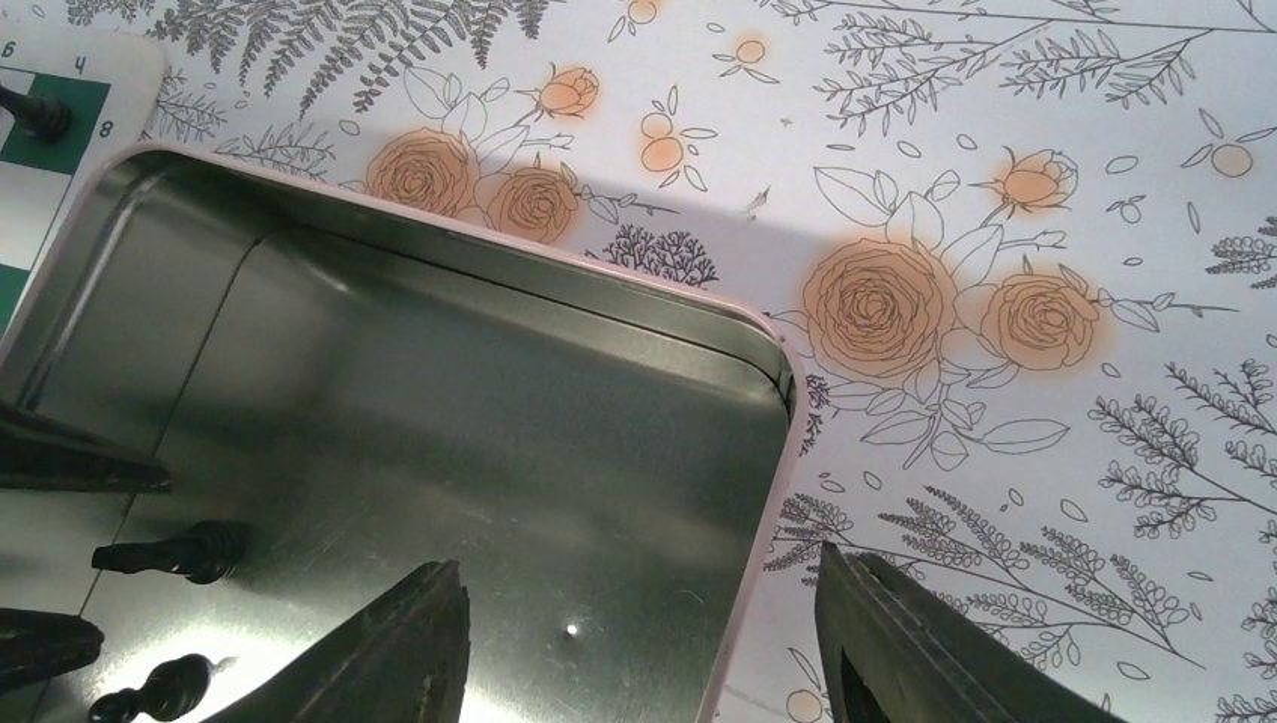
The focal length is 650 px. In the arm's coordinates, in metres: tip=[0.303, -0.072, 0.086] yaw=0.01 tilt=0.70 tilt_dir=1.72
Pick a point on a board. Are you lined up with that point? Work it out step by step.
Board: pixel (86, 67)
Where the gripper would land if lowered vertically: (692, 569)
Gap right in the image ≈ -0.225 m
Gap up in the image ≈ 0.180 m
Image right, in the arm's axes = (cos(yaw), sin(yaw)) = (cos(0.01), sin(0.01)) = (1.000, 0.010)
Image up, in the arm's axes = (-sin(yaw), cos(yaw)) = (-0.010, 1.000)
Move = gap right × image right + gap up × image up = -0.225 × (1.000, 0.010) + 0.180 × (-0.010, 1.000) = (-0.227, 0.178) m
Target = tip + move = (0.303, -0.072) + (-0.227, 0.178) = (0.076, 0.106) m
Length of the move = √((-0.227)² + 0.178²) = 0.288 m
Lined up (within 0.02 m)? 0.288 ≥ 0.02, so no
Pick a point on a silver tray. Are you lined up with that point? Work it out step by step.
Silver tray: pixel (414, 392)
Where the gripper would land if lowered vertically: (692, 569)
Gap right in the image ≈ -0.080 m
Gap up in the image ≈ 0.049 m
Image right, in the arm's axes = (cos(yaw), sin(yaw)) = (cos(0.01), sin(0.01)) = (1.000, 0.010)
Image up, in the arm's axes = (-sin(yaw), cos(yaw)) = (-0.010, 1.000)
Move = gap right × image right + gap up × image up = -0.080 × (1.000, 0.010) + 0.049 × (-0.010, 1.000) = (-0.080, 0.048) m
Target = tip + move = (0.303, -0.072) + (-0.080, 0.048) = (0.223, -0.024) m
Length of the move = √((-0.080)² + 0.048²) = 0.093 m
Lined up (within 0.02 m)? 0.093 ≥ 0.02, so no
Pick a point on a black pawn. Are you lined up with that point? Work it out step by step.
Black pawn: pixel (179, 686)
Where the gripper would land if lowered vertically: (692, 569)
Gap right in the image ≈ -0.142 m
Gap up in the image ≈ -0.032 m
Image right, in the arm's axes = (cos(yaw), sin(yaw)) = (cos(0.01), sin(0.01)) = (1.000, 0.010)
Image up, in the arm's axes = (-sin(yaw), cos(yaw)) = (-0.010, 1.000)
Move = gap right × image right + gap up × image up = -0.142 × (1.000, 0.010) + (-0.032) × (-0.010, 1.000) = (-0.142, -0.033) m
Target = tip + move = (0.303, -0.072) + (-0.142, -0.033) = (0.161, -0.105) m
Length of the move = √((-0.142)² + (-0.033)²) = 0.146 m
Lined up (within 0.02 m)? 0.146 ≥ 0.02, so no
